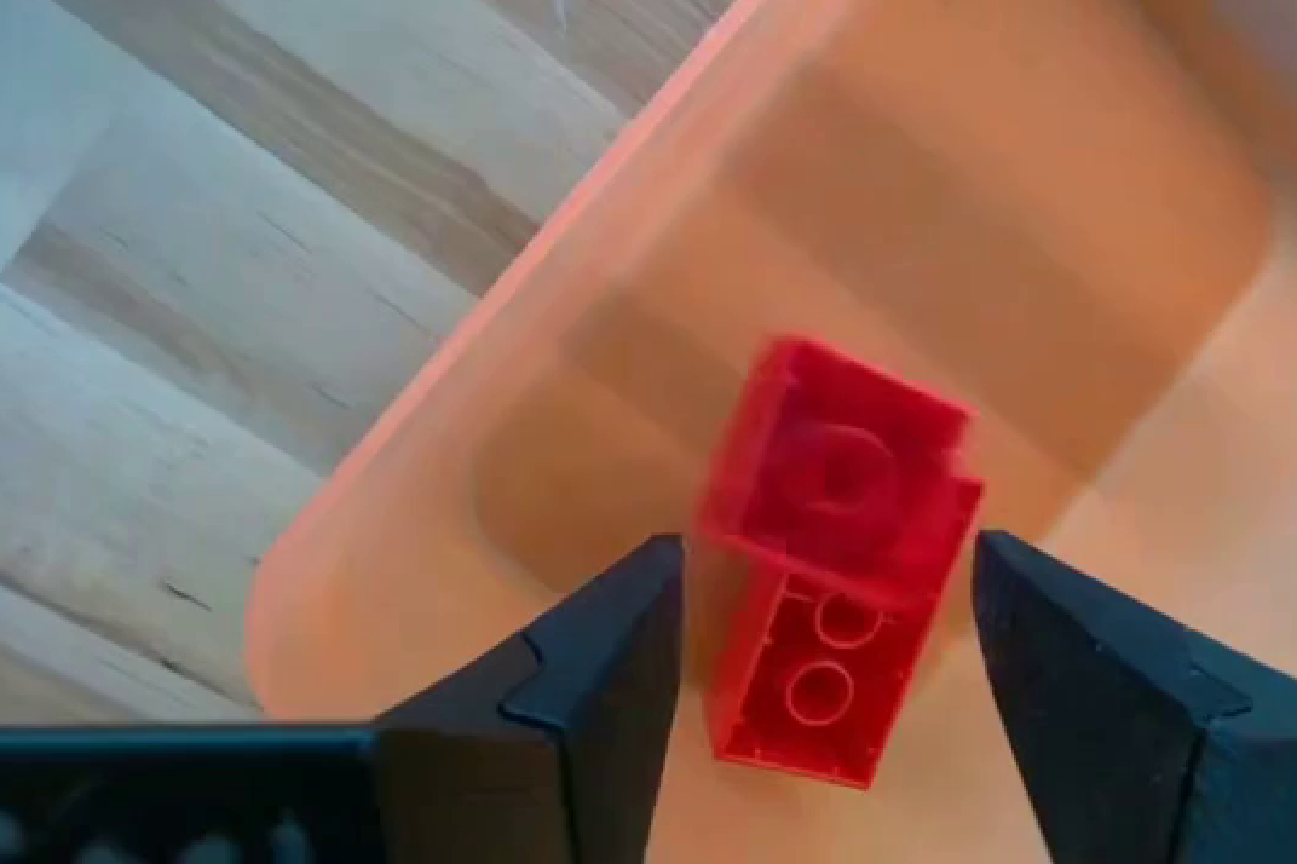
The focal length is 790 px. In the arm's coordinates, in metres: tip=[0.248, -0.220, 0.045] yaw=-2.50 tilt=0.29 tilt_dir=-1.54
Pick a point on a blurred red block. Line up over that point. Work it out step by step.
Blurred red block: pixel (838, 477)
Going straight down, the gripper lands at: (806, 529)
Offset right in the image ≈ 0.005 m
Offset up in the image ≈ 0.007 m
Image right, in the arm's axes = (cos(yaw), sin(yaw)) = (cos(-2.50), sin(-2.50)) = (-0.801, -0.598)
Image up, in the arm's axes = (-sin(yaw), cos(yaw)) = (0.598, -0.801)
Move = offset right × image right + offset up × image up = 0.005 × (-0.801, -0.598) + 0.007 × (0.598, -0.801) = (0.000, -0.009) m
Goal = tip + move = (0.248, -0.220) + (0.000, -0.009) = (0.248, -0.229) m
Distance to move = √(0.000² + (-0.009)²) = 0.009 m
Lined up before the move (within 0.02 m)? 0.009 < 0.02, so yes
